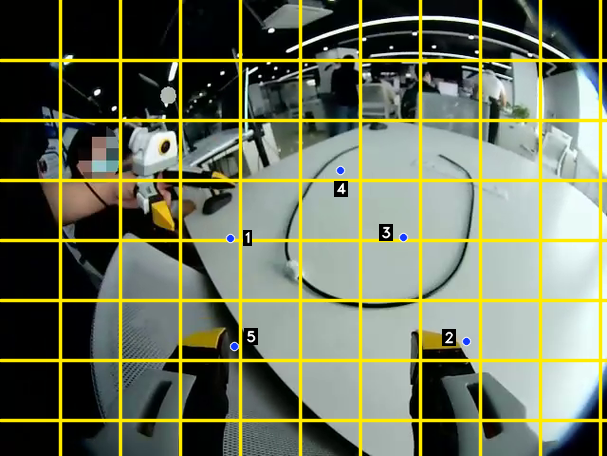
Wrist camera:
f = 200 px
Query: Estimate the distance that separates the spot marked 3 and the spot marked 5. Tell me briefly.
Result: Looks like 0.331 m.
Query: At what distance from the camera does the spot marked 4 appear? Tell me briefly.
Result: Roughly 0.599 m.
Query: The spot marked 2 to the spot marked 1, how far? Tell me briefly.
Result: Close to 0.458 m.
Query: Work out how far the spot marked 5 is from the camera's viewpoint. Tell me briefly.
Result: Depth: 0.232 m.
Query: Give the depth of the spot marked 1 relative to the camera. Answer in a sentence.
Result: It's 0.405 m away.
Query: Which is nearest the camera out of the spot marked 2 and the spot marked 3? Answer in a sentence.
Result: The spot marked 2 sits closer.
